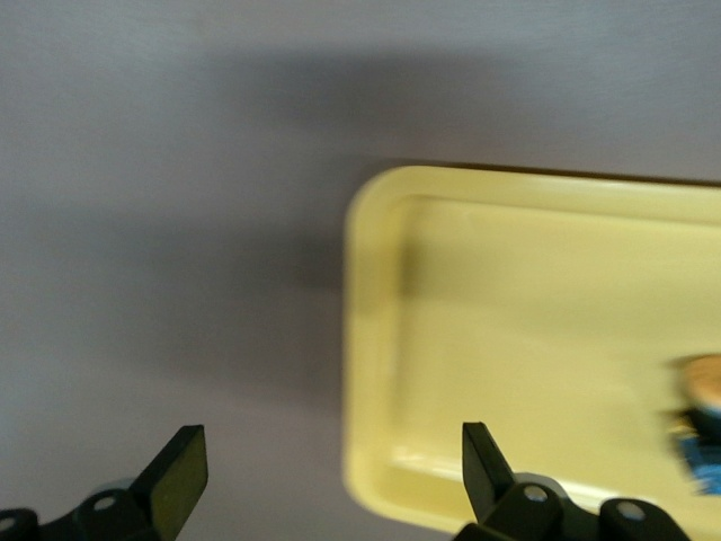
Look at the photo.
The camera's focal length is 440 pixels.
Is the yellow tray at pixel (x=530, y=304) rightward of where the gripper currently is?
Yes.
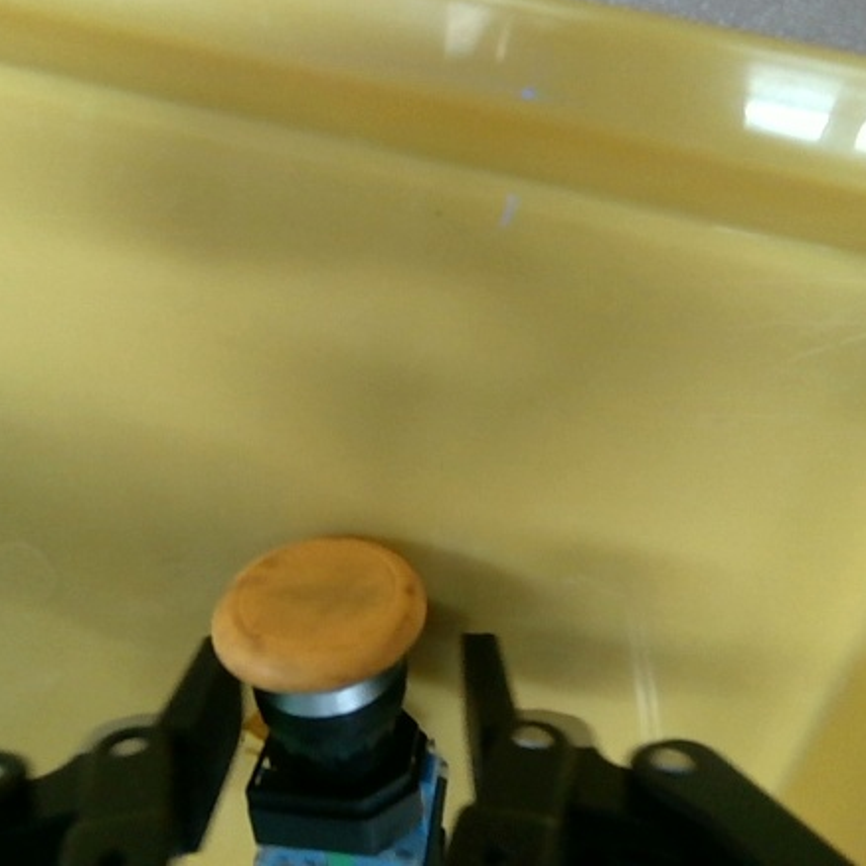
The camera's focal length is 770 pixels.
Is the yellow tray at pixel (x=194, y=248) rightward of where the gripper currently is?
No.
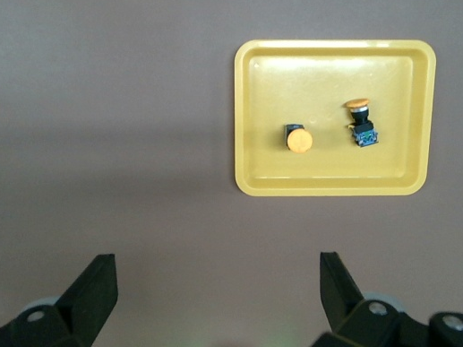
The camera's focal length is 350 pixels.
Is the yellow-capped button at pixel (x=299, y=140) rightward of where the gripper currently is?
Yes.
